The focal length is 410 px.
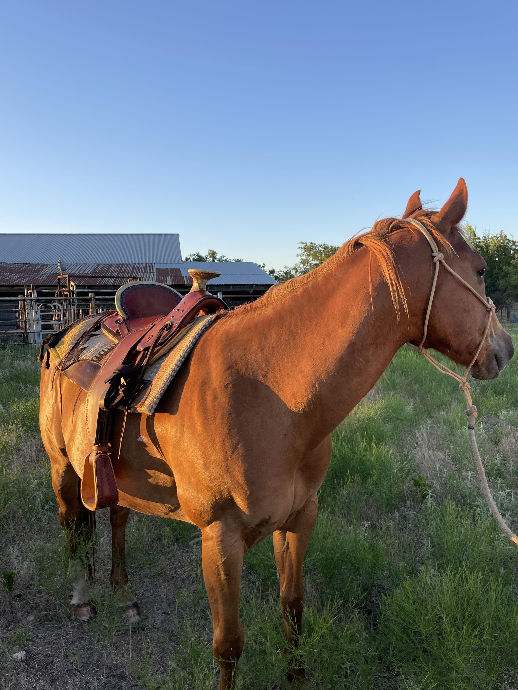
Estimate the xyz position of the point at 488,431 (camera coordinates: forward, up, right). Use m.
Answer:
(4.96, -1.04, 2.77)

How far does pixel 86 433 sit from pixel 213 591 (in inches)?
39.5

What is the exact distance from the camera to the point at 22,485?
11.4 ft

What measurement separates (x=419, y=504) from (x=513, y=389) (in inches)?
160

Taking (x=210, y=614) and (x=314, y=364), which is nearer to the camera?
(x=314, y=364)

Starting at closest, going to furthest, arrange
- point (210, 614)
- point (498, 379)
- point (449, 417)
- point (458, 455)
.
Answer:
point (210, 614)
point (458, 455)
point (449, 417)
point (498, 379)

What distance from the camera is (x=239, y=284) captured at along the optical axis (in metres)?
20.4

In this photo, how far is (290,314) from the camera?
1.58 m

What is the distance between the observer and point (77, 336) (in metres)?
2.54

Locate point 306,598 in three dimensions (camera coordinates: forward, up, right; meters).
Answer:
(2.48, -1.52, 0.29)

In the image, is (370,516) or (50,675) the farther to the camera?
(370,516)

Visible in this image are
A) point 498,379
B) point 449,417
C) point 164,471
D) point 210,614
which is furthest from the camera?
point 498,379

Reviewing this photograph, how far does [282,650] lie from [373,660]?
1.49 feet

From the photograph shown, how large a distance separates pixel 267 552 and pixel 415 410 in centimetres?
381

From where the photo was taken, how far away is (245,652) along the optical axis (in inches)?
76.0

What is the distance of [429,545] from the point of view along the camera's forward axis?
9.45ft

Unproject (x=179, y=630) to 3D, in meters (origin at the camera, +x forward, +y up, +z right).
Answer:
(2.29, -1.59, -0.44)

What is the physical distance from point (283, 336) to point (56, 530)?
264 cm

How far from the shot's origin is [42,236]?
25.3m

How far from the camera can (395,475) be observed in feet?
11.8

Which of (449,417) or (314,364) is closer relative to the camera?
(314,364)

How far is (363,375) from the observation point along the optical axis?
1.47m

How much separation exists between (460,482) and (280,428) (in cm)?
281
